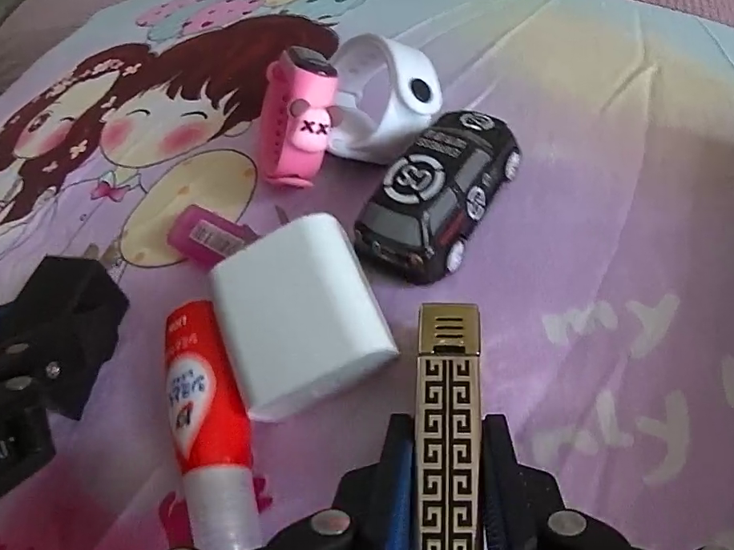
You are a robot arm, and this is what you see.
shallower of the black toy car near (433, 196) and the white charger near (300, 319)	white charger
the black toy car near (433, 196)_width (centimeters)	3.3
